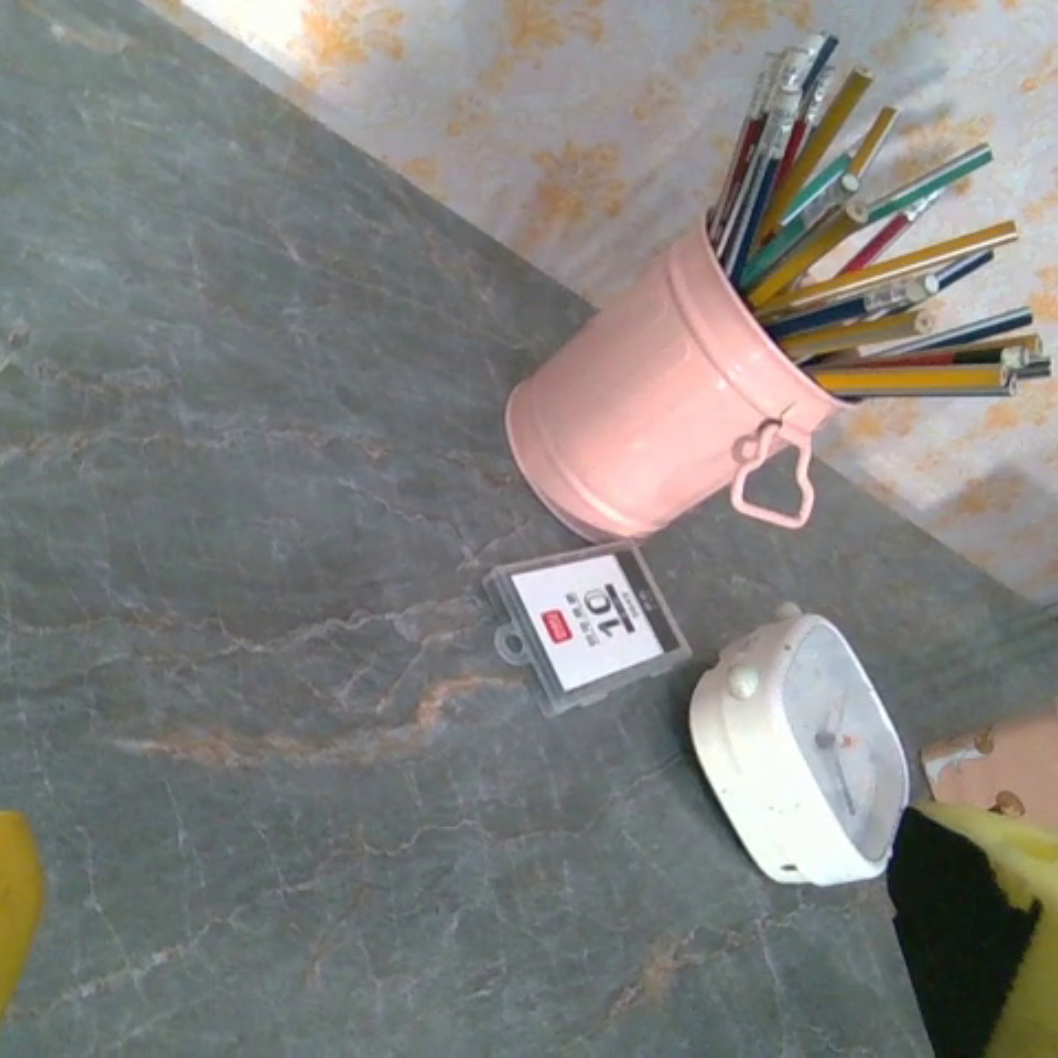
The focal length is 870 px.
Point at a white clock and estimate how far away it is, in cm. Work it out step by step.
Position in the image: (799, 750)
Edges: (742, 641), (867, 878)
Apparent size = √((867 − 742)² + (878 − 641)²) = 268 px
Physical size ≈ 9.3 cm
Distance = focal length × physical size / apparent size = 870 × 9.3 / 268 = 30.2 cm
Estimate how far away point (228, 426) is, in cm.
28.1
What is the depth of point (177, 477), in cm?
25.9
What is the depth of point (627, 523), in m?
0.360
